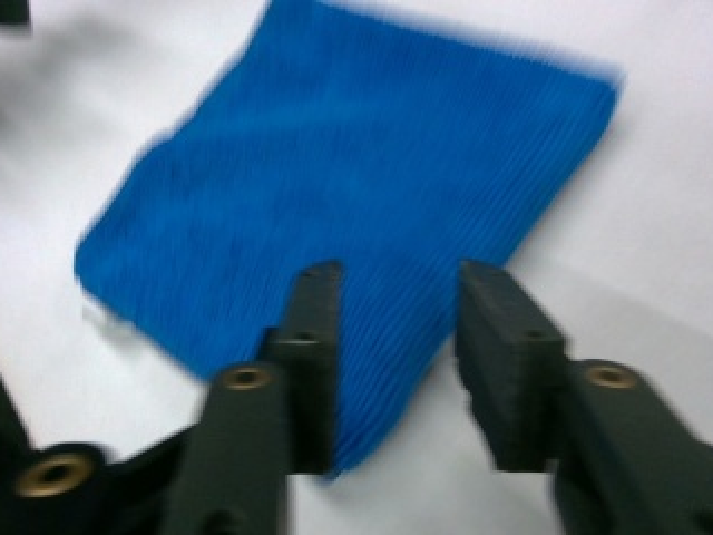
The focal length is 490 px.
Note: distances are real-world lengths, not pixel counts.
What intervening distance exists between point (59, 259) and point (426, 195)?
17.3 centimetres

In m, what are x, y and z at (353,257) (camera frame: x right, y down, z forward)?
(-0.001, -0.003, 0.162)

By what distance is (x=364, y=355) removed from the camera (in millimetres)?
130

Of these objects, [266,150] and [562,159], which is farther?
[266,150]

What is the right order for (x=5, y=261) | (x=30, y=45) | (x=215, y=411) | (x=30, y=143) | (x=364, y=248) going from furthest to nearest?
(x=30, y=45), (x=30, y=143), (x=5, y=261), (x=364, y=248), (x=215, y=411)

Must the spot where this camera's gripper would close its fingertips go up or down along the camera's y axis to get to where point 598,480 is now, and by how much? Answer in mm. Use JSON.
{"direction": "down", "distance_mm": 18}

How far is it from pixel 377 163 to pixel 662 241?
9.9 centimetres

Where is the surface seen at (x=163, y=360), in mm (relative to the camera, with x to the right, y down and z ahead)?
(-70, 34, 175)

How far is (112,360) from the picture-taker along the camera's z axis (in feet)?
0.599

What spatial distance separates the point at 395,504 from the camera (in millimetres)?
128

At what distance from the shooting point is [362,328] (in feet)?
0.448

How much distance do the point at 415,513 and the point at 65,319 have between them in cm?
16.3

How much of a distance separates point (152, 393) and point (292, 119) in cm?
12.5

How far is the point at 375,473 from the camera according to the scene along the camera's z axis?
13.3cm

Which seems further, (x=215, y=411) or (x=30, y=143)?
(x=30, y=143)

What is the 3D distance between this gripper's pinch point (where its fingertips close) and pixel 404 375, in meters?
0.025

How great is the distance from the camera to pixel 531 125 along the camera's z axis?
17.2 cm

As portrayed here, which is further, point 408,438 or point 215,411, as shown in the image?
point 408,438

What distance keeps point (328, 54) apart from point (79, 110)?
17.2 cm

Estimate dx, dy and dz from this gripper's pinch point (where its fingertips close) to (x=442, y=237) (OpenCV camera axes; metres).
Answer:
(0.018, -0.016, 0.044)

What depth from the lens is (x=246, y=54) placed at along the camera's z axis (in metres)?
0.246

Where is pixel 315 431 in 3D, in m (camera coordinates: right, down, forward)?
(-0.006, 0.025, 0.074)

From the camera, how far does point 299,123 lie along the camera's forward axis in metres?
0.209

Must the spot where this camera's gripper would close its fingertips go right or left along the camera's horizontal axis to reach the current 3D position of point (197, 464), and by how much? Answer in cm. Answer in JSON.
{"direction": "left", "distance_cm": 2.6}

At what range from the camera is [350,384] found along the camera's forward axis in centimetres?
12.5

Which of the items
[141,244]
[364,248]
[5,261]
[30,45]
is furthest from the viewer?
[30,45]

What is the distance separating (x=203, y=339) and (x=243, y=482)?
0.406ft
